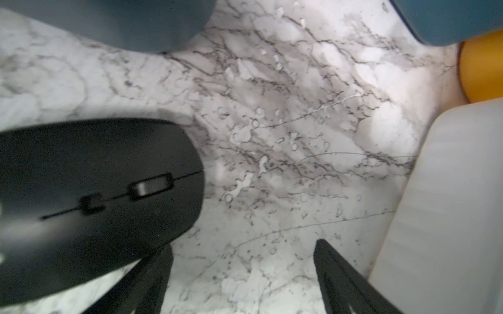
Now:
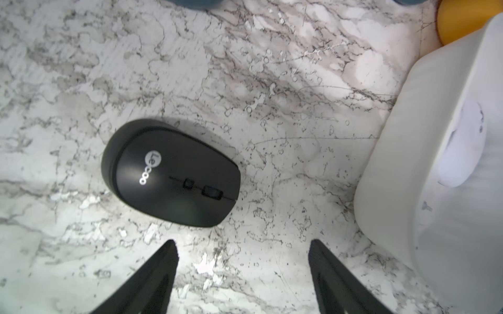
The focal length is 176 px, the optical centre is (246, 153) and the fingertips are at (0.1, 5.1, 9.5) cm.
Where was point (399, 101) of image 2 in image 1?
[420, 168]
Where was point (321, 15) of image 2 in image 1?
[331, 58]
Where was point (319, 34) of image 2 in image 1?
[328, 83]
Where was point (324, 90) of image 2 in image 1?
[332, 159]
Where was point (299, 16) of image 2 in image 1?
[303, 59]
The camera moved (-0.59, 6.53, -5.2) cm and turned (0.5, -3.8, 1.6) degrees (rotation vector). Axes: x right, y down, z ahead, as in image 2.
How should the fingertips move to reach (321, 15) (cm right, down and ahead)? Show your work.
In image 1: (331, 58)
Lens distortion: small, but non-square pixels can throw off triangulation
Depth ≈ 18.4 cm
Right of the camera ≈ 7.9 cm
Down from the camera ≈ -13.5 cm
Offset = (right, down, depth) − fingertips = (7.9, -13.5, 18.4) − (0.1, 5.1, 9.5) = (7.8, -18.6, 8.9) cm
Is that point where the fingertips would close? no
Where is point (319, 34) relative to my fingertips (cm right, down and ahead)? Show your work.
In image 1: (328, 83)
Lens distortion: small, but non-square pixels can throw off triangulation
Depth ≈ 18.3 cm
Right of the camera ≈ 7.6 cm
Down from the camera ≈ -11.6 cm
Offset = (right, down, depth) − fingertips = (7.6, -11.6, 18.3) − (0.1, 5.1, 9.5) = (7.5, -16.7, 8.8) cm
Is that point where the fingertips would close? no
